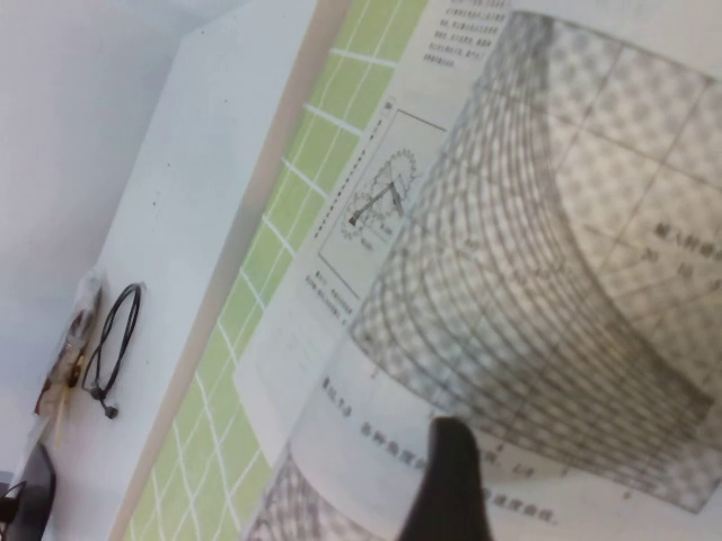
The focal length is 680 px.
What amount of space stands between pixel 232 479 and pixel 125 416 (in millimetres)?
308

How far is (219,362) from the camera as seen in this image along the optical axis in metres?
0.456

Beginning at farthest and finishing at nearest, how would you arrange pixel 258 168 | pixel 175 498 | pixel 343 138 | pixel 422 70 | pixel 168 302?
pixel 168 302, pixel 258 168, pixel 175 498, pixel 343 138, pixel 422 70

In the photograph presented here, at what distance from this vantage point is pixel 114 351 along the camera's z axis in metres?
0.773

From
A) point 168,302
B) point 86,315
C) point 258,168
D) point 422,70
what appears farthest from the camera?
point 86,315

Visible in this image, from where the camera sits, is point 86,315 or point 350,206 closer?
point 350,206

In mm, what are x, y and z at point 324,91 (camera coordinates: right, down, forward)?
(-20, -117, 412)

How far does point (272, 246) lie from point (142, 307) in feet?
1.132

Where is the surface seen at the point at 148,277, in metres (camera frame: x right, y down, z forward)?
(-0.228, -0.009, 0.745)

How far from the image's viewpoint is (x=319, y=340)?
1.063 ft

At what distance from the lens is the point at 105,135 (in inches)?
39.41

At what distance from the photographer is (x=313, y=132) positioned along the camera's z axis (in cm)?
42.1

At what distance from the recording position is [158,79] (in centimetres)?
100.6

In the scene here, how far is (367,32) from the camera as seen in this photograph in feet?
1.241

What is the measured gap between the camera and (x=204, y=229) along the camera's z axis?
0.608 metres

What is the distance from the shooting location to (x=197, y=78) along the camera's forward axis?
32.87 inches

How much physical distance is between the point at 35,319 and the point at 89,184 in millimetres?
226

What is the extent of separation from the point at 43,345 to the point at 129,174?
30.1 cm

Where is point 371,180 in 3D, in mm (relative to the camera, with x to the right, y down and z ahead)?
(6, -50, 325)

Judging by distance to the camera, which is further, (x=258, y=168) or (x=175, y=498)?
(x=258, y=168)

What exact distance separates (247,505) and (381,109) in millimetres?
210

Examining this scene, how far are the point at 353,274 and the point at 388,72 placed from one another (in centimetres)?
10.8

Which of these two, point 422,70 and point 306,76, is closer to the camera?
point 422,70
